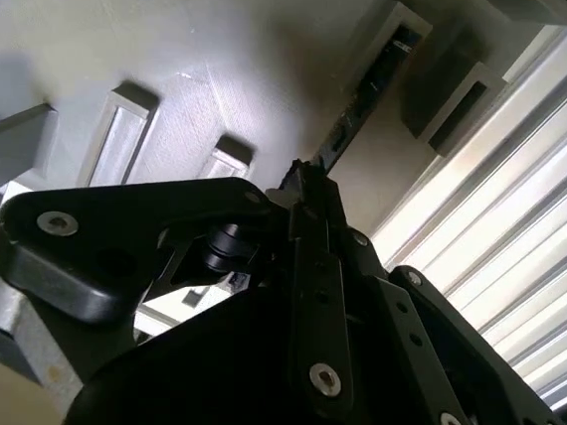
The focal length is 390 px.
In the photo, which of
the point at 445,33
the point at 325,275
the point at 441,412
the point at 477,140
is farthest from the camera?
the point at 477,140

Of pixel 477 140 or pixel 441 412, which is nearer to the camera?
pixel 441 412

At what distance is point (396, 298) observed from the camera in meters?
0.092

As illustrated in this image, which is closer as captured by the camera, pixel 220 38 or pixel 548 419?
pixel 548 419

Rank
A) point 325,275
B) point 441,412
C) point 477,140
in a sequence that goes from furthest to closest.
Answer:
point 477,140, point 325,275, point 441,412

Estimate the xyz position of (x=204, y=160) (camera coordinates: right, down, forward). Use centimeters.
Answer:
(-3.6, -2.4, 18.3)

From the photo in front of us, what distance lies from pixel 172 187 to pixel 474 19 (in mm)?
134

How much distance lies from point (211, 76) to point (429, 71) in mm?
91

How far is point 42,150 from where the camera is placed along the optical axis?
18.4 centimetres

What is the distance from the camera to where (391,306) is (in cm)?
8.7

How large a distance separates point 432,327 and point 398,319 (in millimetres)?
22

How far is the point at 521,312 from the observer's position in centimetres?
23.1

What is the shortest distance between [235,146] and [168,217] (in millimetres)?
98

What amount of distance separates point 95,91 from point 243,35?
0.069 metres

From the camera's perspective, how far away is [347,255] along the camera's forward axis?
0.106m

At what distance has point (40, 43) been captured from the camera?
0.162 m

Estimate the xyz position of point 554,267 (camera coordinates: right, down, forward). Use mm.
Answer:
(151, 31, 213)

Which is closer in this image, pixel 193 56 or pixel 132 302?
pixel 132 302

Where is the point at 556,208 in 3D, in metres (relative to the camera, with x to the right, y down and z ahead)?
(0.140, -0.002, 0.195)

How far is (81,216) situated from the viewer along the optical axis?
0.077 meters

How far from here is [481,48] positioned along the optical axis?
0.503ft

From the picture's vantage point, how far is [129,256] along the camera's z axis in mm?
74
